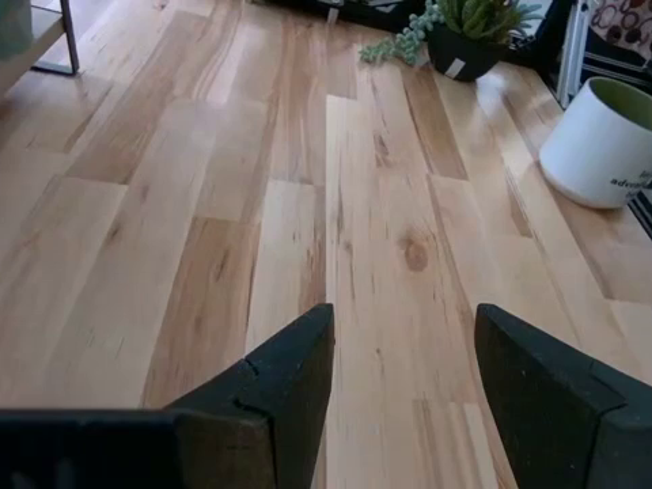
point (401, 156) observed depth = 39.3 cm
estimated depth of point (179, 156) = 33.3 cm
more distant of point (264, 193) / point (249, 450) = point (264, 193)
depth of point (378, 363) = 24.7 cm
nearer of point (99, 433) and point (55, 188) = point (99, 433)
